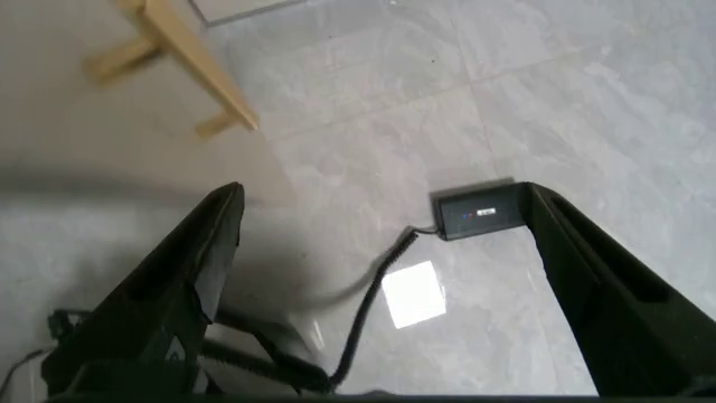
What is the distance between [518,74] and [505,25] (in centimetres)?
12.3

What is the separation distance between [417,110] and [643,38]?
59.5 cm

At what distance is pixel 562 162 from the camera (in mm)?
863

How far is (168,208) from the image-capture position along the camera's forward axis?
0.797 metres

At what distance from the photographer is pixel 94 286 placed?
783 mm

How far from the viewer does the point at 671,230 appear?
87.2 centimetres

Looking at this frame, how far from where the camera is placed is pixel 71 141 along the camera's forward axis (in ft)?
2.566

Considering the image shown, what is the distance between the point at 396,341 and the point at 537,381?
35.8 cm

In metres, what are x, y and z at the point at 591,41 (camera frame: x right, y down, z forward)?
(0.577, -0.384, 0.879)

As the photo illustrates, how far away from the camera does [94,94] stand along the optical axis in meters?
0.782

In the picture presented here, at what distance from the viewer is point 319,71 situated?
832mm

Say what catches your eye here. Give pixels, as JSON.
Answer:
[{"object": "pale gold handle", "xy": [184, 62]}]

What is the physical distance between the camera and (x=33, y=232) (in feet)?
2.549

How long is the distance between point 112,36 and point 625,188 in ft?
3.739

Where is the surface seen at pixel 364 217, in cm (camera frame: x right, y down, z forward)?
(2.3, 4.0, 83.2)
